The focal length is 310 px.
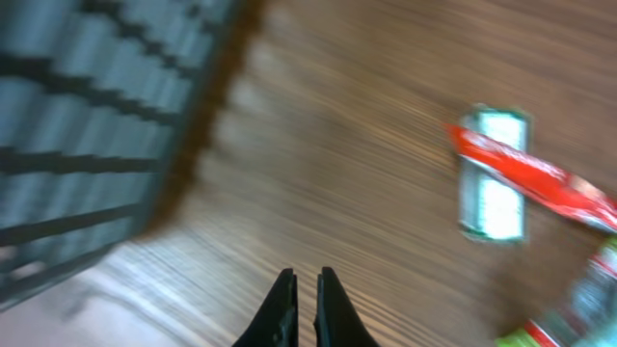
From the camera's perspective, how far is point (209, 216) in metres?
0.275

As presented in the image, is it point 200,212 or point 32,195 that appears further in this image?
point 200,212

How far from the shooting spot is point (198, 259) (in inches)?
10.82

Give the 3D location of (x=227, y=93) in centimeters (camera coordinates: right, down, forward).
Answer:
(-7.4, -7.1, 27.8)

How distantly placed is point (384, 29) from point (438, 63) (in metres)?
0.054

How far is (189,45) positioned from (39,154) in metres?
0.125

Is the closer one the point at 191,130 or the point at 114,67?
the point at 114,67

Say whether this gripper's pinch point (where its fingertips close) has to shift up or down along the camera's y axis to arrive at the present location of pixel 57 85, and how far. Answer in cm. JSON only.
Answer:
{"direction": "up", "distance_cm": 7.5}

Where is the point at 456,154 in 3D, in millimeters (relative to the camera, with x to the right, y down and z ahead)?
(120, -16, 255)

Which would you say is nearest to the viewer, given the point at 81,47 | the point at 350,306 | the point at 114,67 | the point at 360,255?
the point at 350,306

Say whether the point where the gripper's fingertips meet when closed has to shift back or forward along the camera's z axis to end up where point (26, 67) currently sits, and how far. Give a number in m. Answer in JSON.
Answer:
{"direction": "forward", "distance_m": 0.032}

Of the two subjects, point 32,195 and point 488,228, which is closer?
point 32,195

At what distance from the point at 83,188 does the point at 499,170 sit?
27.3cm

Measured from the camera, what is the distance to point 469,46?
0.846ft

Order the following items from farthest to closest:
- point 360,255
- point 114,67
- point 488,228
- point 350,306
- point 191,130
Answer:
point 191,130 > point 360,255 > point 488,228 > point 114,67 > point 350,306

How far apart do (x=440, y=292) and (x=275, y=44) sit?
0.251 m

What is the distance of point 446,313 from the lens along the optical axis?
25.1 cm

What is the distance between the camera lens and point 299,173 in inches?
10.55

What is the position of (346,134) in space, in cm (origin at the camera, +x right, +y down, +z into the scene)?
(3.1, -3.4, 26.5)

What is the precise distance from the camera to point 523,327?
0.244 m

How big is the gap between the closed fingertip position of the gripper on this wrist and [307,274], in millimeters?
176

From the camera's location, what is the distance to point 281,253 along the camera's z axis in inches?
10.51

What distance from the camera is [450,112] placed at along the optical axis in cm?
25.7

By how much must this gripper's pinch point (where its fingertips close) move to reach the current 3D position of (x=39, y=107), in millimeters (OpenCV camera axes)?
(-121, -64, 44)

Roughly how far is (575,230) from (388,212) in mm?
145

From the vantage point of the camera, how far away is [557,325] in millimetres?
236

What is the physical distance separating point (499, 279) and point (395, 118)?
15.4cm
